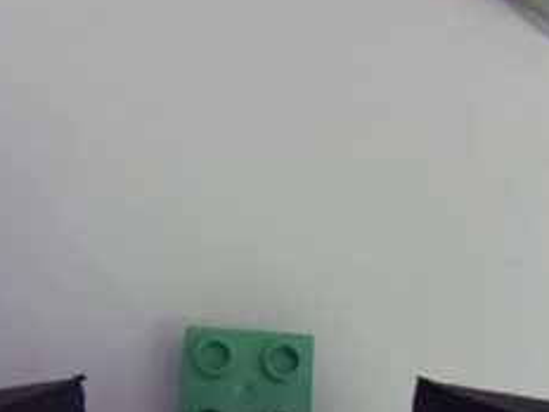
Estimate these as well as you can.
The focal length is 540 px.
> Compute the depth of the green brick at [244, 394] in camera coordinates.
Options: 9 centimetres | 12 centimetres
12 centimetres
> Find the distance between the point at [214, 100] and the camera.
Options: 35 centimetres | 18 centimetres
18 centimetres
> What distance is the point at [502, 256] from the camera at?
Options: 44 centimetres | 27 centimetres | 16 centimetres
16 centimetres
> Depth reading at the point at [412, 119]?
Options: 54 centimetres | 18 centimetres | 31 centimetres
18 centimetres
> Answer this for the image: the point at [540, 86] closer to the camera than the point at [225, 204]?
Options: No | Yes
No
